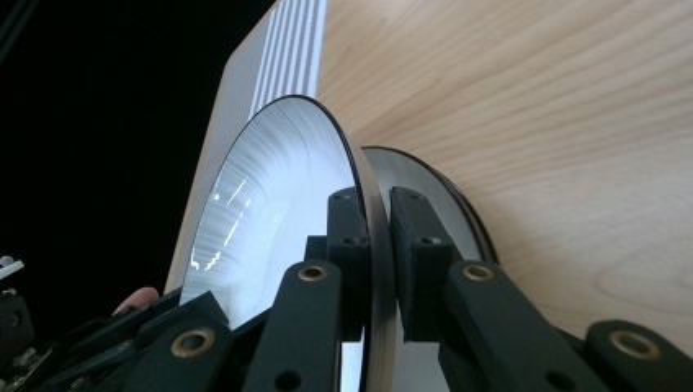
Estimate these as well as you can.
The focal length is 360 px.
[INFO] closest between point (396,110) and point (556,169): point (556,169)
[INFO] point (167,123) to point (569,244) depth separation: 99.0 centimetres
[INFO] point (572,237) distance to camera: 13.5 centimetres
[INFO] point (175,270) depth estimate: 50.5 centimetres
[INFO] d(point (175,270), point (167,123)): 77.7 centimetres
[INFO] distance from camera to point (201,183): 53.5 centimetres
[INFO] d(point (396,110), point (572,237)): 13.9 centimetres
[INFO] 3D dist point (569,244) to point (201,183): 50.3 centimetres
